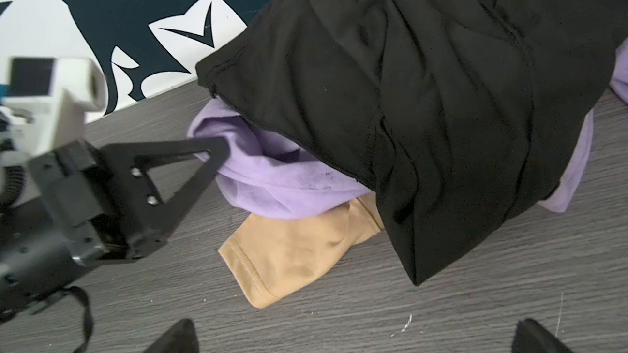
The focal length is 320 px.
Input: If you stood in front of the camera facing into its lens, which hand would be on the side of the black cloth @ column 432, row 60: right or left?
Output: left
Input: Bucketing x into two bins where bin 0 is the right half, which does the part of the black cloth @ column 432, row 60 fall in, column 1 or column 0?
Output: column 0
